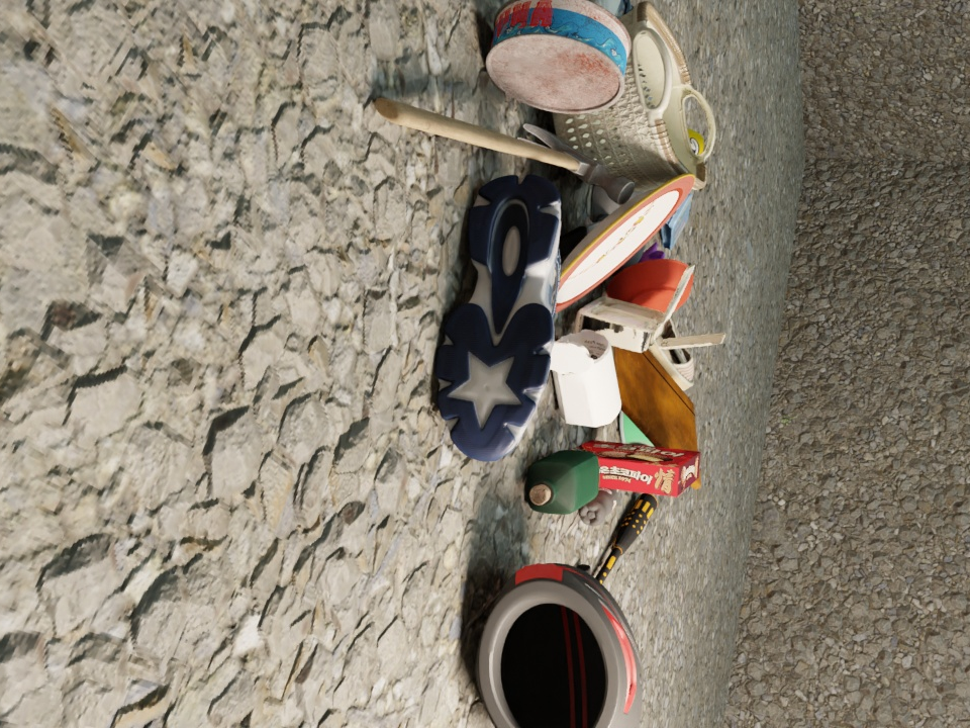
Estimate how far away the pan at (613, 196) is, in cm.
119.2
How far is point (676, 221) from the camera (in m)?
1.46
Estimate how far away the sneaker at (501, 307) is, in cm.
87.8
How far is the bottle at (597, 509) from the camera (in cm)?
128.7
